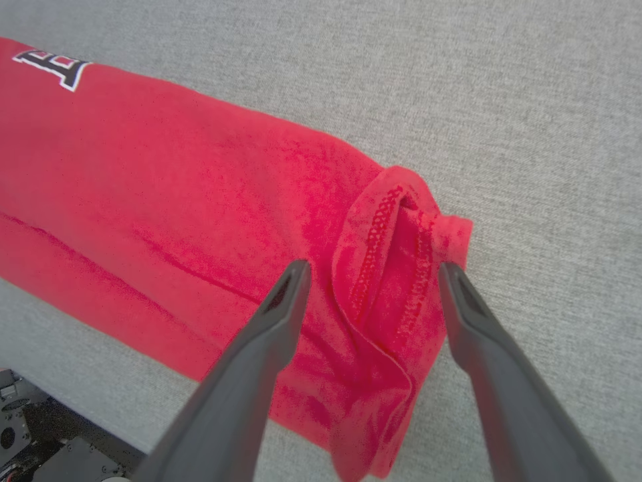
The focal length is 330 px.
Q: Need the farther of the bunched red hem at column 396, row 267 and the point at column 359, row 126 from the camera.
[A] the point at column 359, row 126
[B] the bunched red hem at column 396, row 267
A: [A] the point at column 359, row 126
